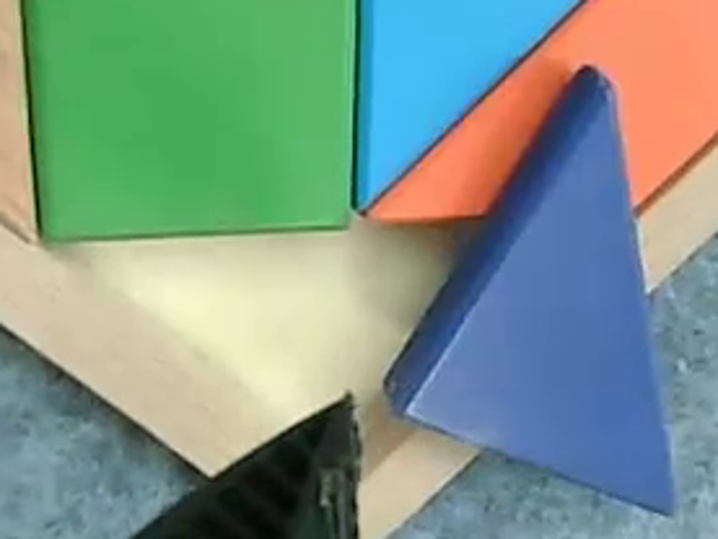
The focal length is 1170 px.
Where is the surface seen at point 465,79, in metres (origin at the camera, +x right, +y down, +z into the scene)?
(0.012, -0.022, 0.137)

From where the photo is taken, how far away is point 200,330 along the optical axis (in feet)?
0.48

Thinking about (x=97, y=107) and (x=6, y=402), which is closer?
(x=97, y=107)

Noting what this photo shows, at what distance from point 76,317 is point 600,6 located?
72mm

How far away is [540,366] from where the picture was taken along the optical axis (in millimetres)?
145

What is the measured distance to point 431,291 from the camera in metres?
0.15

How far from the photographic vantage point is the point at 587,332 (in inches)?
5.68

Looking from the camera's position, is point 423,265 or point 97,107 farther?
point 423,265

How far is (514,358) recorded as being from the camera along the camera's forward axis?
144mm

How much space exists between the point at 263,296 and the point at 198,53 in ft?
0.11

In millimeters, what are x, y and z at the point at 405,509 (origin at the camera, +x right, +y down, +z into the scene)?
(6, 33, 160)

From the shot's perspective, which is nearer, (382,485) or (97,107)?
(97,107)

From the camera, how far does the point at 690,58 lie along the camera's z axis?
142 millimetres

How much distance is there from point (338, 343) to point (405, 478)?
0.02 meters

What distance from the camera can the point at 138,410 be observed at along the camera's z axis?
148 millimetres

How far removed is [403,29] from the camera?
13.3 cm

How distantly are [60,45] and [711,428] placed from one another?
0.11 meters

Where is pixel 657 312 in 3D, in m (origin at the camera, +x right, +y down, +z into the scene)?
(0.042, 0.006, 0.165)

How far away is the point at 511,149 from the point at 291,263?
31 millimetres

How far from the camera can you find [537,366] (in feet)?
0.47

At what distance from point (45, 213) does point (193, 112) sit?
0.79 inches
